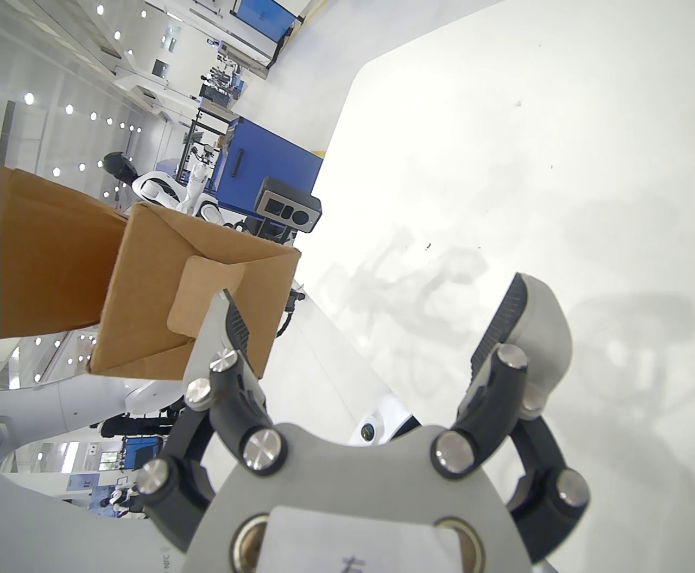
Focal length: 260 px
How much more remote from the camera is the spot at (475, 61) than the spot at (187, 471)? A rough figure will do.
Answer: about 319 mm
Which one is more in the foreground, the spot at (347, 52) or the spot at (475, 275)?
Answer: the spot at (475, 275)
The spot at (278, 82) is how far from the camera? A rough figure will do.
Answer: about 4210 mm
Checking: how far is the spot at (492, 216) from my camera right now? A rough figure will do.
Answer: about 313 mm
What distance separates the spot at (543, 182) from the camera? A rough figure will do.
Answer: about 277 mm
